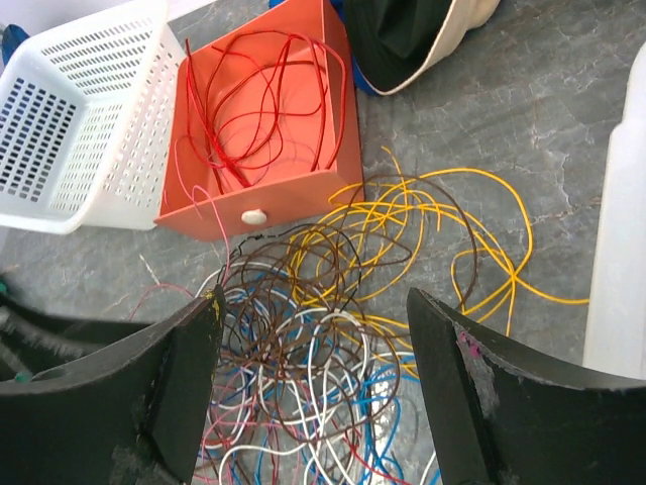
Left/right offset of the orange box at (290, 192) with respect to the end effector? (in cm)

Around 2.1 cm to the left.

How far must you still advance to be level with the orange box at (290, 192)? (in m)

About 0.149 m.

